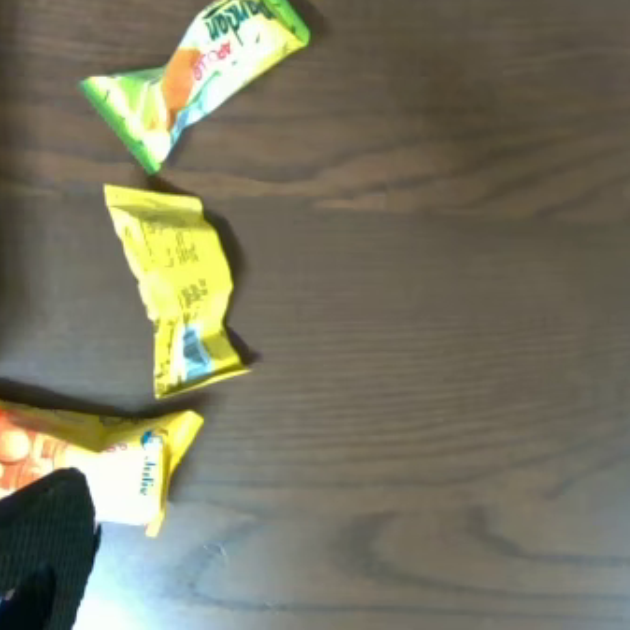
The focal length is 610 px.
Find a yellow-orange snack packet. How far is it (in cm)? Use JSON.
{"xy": [15, 442], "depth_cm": 28.7}
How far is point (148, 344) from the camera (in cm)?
33.5
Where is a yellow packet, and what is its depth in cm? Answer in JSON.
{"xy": [165, 230], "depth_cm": 31.2}
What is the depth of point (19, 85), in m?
0.330
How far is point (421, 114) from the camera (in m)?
0.381
